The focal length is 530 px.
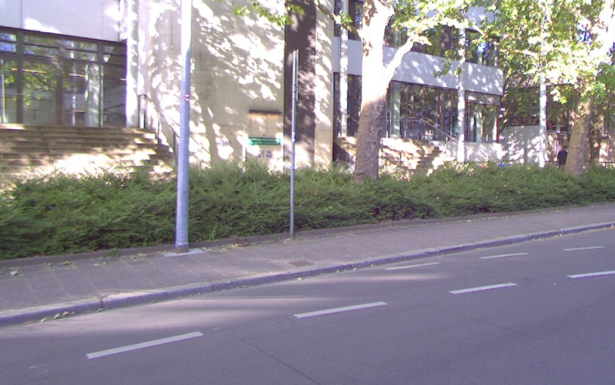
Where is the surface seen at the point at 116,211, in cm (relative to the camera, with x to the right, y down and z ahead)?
(-285, 26, 832)

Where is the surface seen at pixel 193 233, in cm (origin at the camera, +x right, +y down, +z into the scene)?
(-182, 62, 883)

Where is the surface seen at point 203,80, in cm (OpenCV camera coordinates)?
(-328, -343, 1696)

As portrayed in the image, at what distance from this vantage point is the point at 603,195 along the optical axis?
16127 mm

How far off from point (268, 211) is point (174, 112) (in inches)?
340

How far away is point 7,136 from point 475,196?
39.2ft

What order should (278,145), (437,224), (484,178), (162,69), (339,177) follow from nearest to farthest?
(437,224) < (339,177) < (484,178) < (162,69) < (278,145)

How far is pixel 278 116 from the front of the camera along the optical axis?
60.8 feet

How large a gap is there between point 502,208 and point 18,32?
16662 mm

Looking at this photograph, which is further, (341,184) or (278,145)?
(278,145)

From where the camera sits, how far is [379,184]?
36.6 feet

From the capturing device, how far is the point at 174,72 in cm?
1683

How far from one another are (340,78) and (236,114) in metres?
5.48

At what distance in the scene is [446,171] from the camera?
1406cm

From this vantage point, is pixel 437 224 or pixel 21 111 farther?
pixel 21 111

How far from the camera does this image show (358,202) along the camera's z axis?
10.7m

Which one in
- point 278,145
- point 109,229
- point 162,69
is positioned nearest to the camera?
point 109,229

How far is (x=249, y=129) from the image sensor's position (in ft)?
58.9

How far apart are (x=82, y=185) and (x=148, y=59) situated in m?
9.43

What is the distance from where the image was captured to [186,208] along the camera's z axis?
8.24 m

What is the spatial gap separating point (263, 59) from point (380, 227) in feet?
31.0

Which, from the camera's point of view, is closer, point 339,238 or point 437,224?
point 339,238

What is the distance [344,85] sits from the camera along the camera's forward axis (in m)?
21.2
